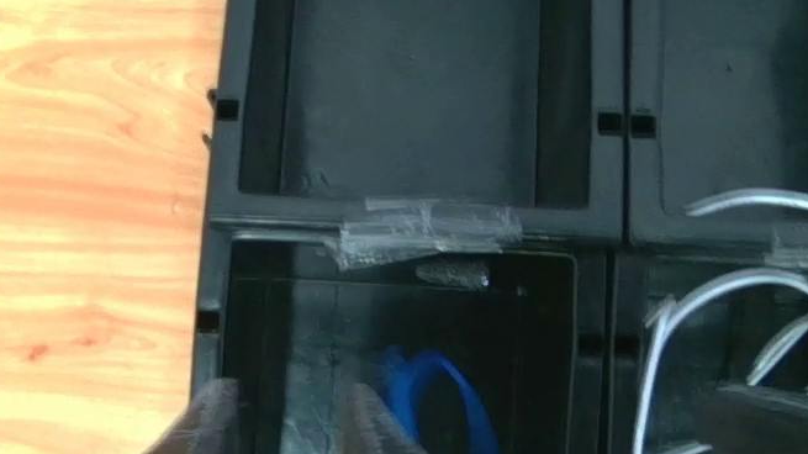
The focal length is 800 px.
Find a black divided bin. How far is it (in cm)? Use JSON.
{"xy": [421, 59], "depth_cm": 32.1}
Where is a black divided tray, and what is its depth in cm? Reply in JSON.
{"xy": [580, 38], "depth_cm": 24.5}
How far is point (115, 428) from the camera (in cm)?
32.0
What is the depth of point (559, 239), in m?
0.225
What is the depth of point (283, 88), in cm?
30.4
